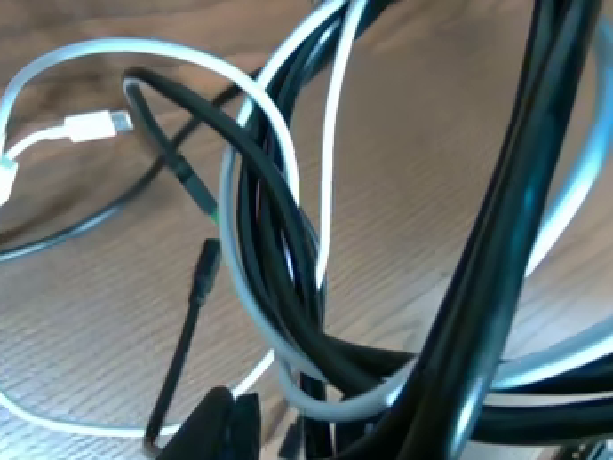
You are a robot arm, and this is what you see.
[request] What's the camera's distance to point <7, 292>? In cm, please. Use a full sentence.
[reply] Point <7, 292> sits 22.5 centimeters from the camera.
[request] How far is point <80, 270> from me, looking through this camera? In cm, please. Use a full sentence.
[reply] The range from the camera to point <80, 270> is 24.3 centimeters.
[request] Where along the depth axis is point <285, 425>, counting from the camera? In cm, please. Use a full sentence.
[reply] Point <285, 425> is at a depth of 31.6 centimeters.
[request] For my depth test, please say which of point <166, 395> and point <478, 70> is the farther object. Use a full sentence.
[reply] Between point <478, 70> and point <166, 395>, the one that lies farther from the camera is point <478, 70>.
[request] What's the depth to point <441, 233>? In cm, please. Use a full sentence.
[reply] The scene depth at point <441, 233> is 40.6 centimeters.
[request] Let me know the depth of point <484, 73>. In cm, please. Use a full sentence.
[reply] The scene depth at point <484, 73> is 43.8 centimeters.
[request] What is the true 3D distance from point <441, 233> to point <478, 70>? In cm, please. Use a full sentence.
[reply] The 3D distance between point <441, 233> and point <478, 70> comes to 13.2 centimeters.
